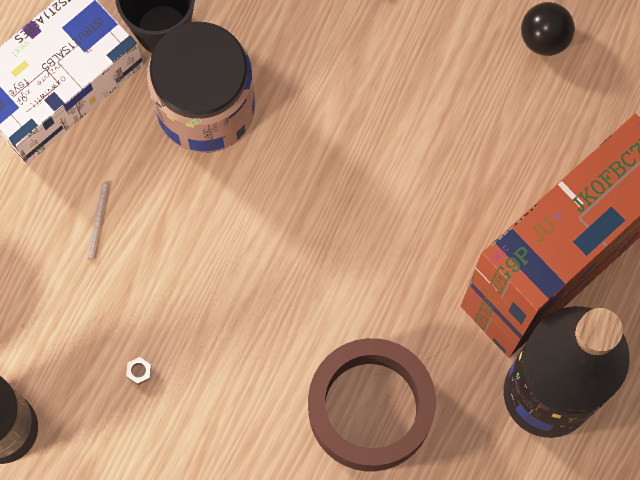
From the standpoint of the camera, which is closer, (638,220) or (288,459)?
(638,220)

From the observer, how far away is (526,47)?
1.69 meters

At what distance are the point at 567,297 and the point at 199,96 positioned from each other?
336 mm

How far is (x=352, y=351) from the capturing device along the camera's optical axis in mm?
1580

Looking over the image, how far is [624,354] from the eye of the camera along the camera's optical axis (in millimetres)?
1427

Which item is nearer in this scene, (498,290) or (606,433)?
(498,290)

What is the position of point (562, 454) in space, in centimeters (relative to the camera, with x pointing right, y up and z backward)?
(20.1, -17.7, -161.0)

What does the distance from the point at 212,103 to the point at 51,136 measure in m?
0.17

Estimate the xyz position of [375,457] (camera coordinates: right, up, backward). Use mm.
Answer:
(45, -174, -1561)

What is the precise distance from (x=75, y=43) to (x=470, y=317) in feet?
1.32

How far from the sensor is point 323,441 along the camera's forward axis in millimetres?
1564

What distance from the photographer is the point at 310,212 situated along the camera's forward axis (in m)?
1.66

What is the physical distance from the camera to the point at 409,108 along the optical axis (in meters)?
1.68

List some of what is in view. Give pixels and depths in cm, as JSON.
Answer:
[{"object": "box", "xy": [559, 243], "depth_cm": 142.9}, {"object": "nut", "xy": [133, 365], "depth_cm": 161.8}]

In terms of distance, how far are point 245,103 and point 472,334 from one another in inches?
10.69

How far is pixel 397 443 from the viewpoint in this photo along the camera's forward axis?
5.131 ft

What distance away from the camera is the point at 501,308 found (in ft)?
4.96

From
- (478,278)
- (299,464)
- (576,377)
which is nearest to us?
(576,377)
